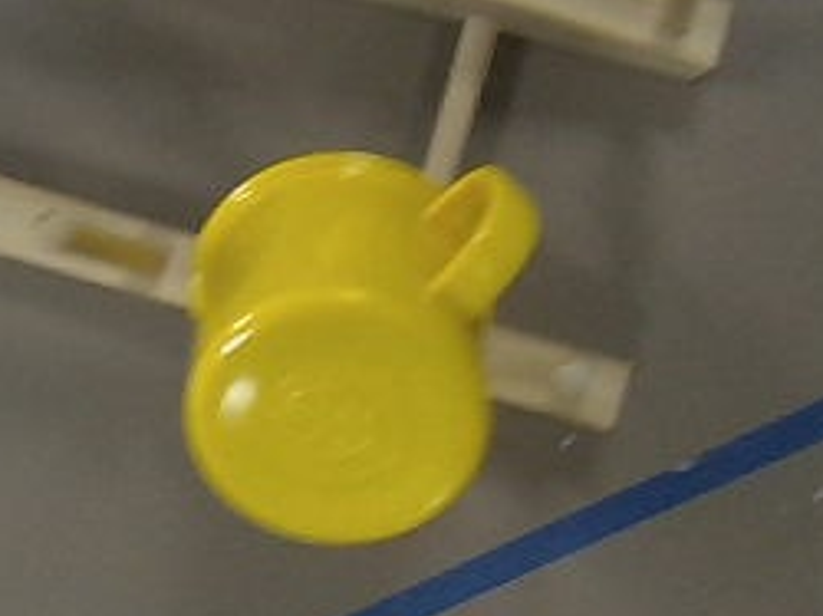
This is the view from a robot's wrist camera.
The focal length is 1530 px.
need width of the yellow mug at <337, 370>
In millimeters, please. 64 millimeters
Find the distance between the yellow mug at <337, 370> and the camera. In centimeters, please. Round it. 32 centimeters
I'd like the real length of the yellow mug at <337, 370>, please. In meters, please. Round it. 0.09 meters
